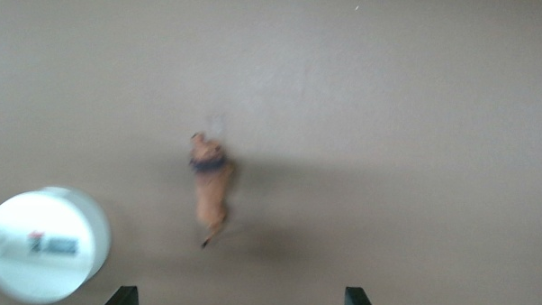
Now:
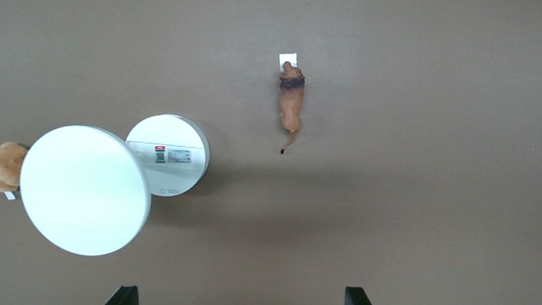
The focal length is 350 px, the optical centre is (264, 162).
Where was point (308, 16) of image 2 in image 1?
[243, 67]
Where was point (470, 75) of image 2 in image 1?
[461, 153]
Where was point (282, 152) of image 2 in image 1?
[204, 244]
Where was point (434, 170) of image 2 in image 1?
[410, 277]
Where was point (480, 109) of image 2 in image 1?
[473, 199]
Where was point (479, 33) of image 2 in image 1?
[474, 99]
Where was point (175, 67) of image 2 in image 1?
[65, 126]
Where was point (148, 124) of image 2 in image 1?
[17, 204]
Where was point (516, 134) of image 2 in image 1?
[522, 234]
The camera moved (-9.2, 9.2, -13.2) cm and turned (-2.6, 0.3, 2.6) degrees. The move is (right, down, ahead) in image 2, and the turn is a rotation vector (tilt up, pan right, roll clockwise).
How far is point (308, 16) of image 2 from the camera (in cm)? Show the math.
In image 1: (243, 67)
Lens distortion: small
Corrected for the turn = (243, 67) rotated by (2.6, -0.3, -2.6) degrees = (236, 51)
Disparity in x = 236 - 308 = -72 px
Pixels from centre = 236 - 264 = -28 px
Depth = (focal length * move right - pixels from centre * move ahead) / disparity = (350 * (-9.2) - (-28) * (-13.2)) / (-72) = (-3220 - 369.6) / (-72) = -3589.6 / (-72) = 49.9 cm
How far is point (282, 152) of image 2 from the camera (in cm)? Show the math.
In image 1: (204, 244)
Lens distortion: small
Corrected for the turn = (204, 244) rotated by (2.6, -0.3, -2.6) degrees = (206, 230)
Disparity in y = 230 - 152 = 78 px
Pixels from centre = 230 - 162 = 68 px
Depth = (focal length * move down - pixels from centre * move ahead) / disparity = (350 * 9.2 - 68 * (-13.2)) / 78 = (3220 - (-897.6)) / 78 = 4117.6 / 78 = 52.8 cm
